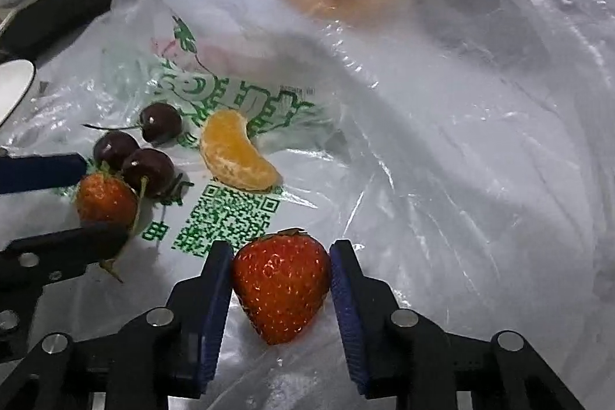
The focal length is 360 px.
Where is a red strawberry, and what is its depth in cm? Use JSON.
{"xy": [282, 285], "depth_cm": 10.6}
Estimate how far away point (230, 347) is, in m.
0.125
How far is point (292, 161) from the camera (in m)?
0.189
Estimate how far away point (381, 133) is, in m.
0.159
